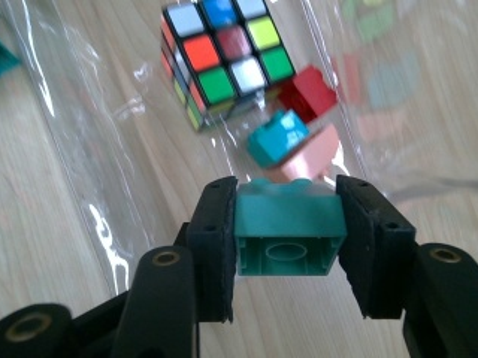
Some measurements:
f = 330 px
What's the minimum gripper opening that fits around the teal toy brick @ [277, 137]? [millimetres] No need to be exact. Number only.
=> 23
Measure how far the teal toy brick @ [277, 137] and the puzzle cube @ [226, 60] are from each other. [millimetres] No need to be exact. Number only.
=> 58
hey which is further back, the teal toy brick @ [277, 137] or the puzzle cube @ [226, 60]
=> teal toy brick
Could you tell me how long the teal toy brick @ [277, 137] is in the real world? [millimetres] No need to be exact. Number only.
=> 38
